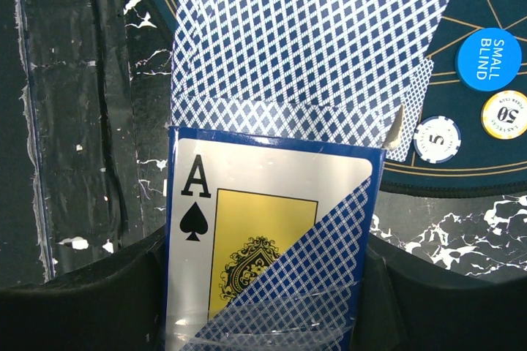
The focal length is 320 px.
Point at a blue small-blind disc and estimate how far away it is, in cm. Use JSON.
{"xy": [490, 50], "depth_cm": 25.4}
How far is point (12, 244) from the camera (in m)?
0.299
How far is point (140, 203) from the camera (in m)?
0.293
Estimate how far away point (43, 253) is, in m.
0.299
